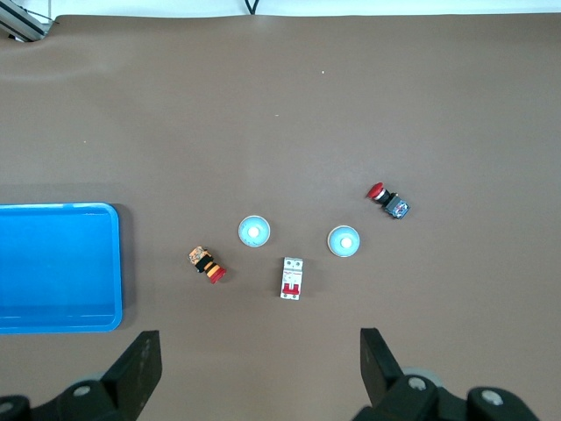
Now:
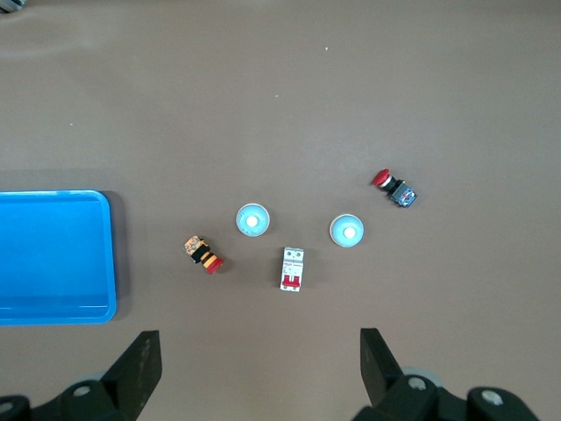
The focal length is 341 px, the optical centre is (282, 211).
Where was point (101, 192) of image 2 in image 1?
[111, 205]
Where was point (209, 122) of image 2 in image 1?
[214, 139]
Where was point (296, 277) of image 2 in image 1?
[296, 285]
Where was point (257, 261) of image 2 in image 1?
[258, 271]
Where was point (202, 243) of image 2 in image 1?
[205, 253]
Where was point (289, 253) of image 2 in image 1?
[289, 262]
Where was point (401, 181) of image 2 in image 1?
[394, 194]
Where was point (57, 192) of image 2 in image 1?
[69, 205]
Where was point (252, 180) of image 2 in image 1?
[254, 193]
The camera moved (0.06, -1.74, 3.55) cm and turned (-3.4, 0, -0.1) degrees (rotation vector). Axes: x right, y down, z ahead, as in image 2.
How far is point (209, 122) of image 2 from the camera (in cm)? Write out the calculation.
In image 1: (214, 139)
Lens distortion: small
Without the rotation = (214, 139) rotated by (3.4, 0, 0.1) degrees = (213, 117)
Disparity in y = 117 − 122 = -5 px, too small to triangulate
Estimated depth ≈ 65.4 cm
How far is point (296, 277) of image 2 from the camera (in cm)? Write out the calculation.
In image 1: (296, 285)
Lens distortion: small
Without the rotation = (296, 285) rotated by (3.4, 0, 0.1) degrees = (296, 264)
Disparity in y = 264 − 277 = -13 px
Pixels from centre = 264 − 211 = 53 px
Depth = (focal length × move down − pixels from centre × move ahead) ÷ disparity = (341 × (-1.74) − 53 × 3.55) ÷ (-13) = (-593.34 − 188.15) ÷ (-13) = -781.49 ÷ (-13) = 60.1 cm
